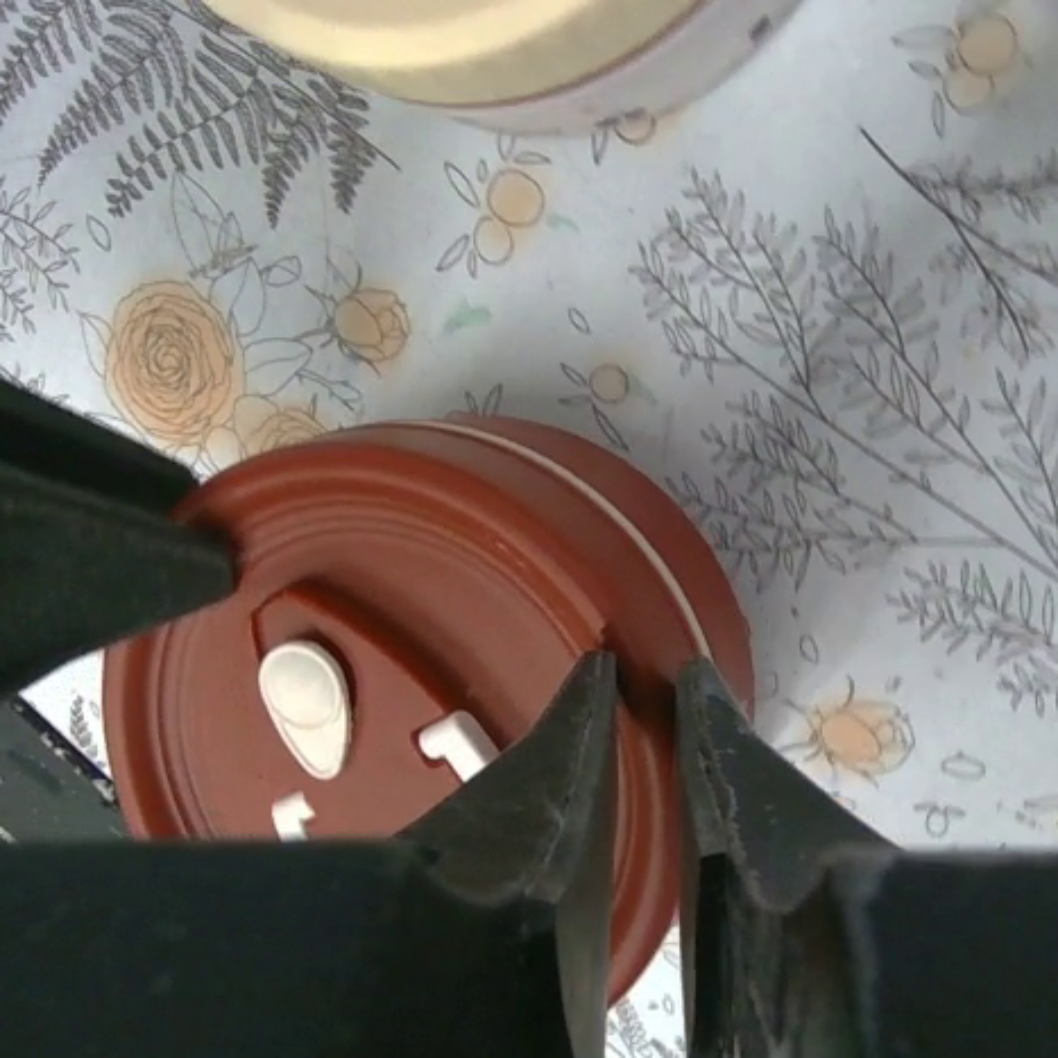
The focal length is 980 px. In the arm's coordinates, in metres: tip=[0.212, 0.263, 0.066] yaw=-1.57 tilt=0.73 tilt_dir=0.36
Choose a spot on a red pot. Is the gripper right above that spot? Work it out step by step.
Red pot: at (461, 549)
Spot straight below the gripper: (706, 616)
Error right in the image: about -0.029 m
Error up in the image: about 0.018 m
Image right, in the arm's axes = (cos(yaw), sin(yaw)) = (cos(-1.57), sin(-1.57)) = (0.001, -1.000)
Image up, in the arm's axes = (-sin(yaw), cos(yaw)) = (1.000, 0.001)
Move = error right * image right + error up * image up = -0.029 * (0.001, -1.000) + 0.018 * (1.000, 0.001) = (0.018, 0.029) m
Goal = tip + move = (0.212, 0.263) + (0.018, 0.029) = (0.230, 0.292) m
Distance to move = sqrt(0.018^2 + 0.029^2) = 0.034 m
Lined up (within 0.02 m)? 0.034 >= 0.02, so no
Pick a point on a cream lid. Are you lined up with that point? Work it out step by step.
Cream lid: at (433, 50)
Spot straight below the gripper: (706, 616)
Error right in the image: about -0.028 m
Error up in the image: about 0.089 m
Image right, in the arm's axes = (cos(yaw), sin(yaw)) = (cos(-1.57), sin(-1.57)) = (0.001, -1.000)
Image up, in the arm's axes = (-sin(yaw), cos(yaw)) = (1.000, 0.001)
Move = error right * image right + error up * image up = -0.028 * (0.001, -1.000) + 0.089 * (1.000, 0.001) = (0.089, 0.028) m
Goal = tip + move = (0.212, 0.263) + (0.089, 0.028) = (0.301, 0.291) m
Distance to move = sqrt(0.089^2 + 0.028^2) = 0.093 m
Lined up (within 0.02 m)? 0.093 >= 0.02, so no
